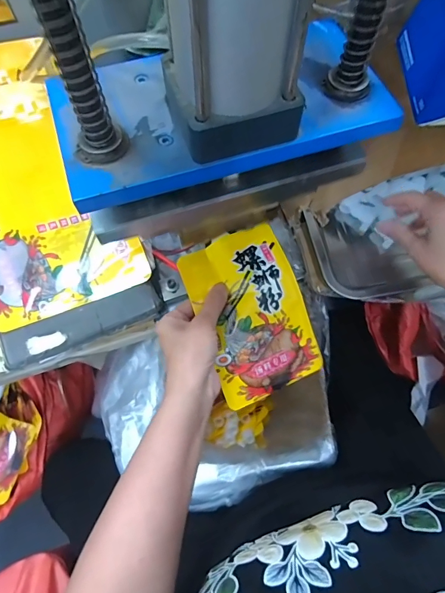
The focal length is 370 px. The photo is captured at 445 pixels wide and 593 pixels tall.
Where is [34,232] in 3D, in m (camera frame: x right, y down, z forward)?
(-0.215, -0.073, 0.430)

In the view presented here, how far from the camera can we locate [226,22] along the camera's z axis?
0.184m

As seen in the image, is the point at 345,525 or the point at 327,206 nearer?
the point at 345,525

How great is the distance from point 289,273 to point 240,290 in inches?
2.22

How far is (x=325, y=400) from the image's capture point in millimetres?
521

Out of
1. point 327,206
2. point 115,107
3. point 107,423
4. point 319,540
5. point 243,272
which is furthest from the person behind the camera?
point 107,423

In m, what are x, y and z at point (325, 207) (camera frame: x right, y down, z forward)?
(0.131, -0.113, 0.475)

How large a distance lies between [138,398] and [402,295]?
0.372m

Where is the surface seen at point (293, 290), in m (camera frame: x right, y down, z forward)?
(0.076, -0.007, 0.401)

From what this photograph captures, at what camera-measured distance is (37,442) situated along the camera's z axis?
59.3 centimetres

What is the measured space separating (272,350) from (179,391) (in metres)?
0.117

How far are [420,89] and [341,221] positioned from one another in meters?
0.241

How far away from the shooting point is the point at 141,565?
277mm

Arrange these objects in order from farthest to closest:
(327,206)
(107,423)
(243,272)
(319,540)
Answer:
(107,423), (327,206), (243,272), (319,540)

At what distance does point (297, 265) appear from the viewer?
0.479 metres

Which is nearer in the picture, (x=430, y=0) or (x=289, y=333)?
(x=430, y=0)

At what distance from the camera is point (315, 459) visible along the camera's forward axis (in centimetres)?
48.4

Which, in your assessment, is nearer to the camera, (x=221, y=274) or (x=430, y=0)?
(x=430, y=0)

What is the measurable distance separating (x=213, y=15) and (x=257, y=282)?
250mm

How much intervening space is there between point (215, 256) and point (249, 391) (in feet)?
0.483

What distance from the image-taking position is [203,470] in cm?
47.5

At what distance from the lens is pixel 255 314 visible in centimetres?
38.7

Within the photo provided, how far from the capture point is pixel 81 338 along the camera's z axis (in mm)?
410
